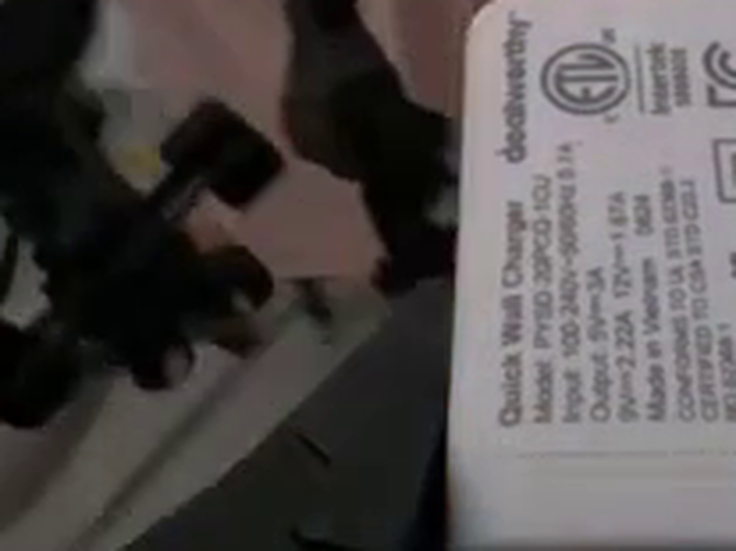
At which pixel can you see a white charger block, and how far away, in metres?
(652,296), 0.075 metres

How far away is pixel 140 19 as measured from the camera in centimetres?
273.6

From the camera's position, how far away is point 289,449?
7.5 cm

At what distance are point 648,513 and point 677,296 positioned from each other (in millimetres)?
14

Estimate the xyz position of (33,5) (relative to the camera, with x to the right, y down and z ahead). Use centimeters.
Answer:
(-14.9, -12.3, 53.1)

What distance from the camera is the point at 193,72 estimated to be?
2.714 m

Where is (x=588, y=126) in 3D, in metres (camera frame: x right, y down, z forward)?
(0.016, -0.011, 0.081)

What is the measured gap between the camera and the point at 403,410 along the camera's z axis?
8.0cm

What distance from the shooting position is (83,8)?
53.8cm

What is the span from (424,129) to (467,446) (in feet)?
2.270

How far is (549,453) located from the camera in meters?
0.071

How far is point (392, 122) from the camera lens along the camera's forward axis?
73.9 cm

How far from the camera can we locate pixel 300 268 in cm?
296.5
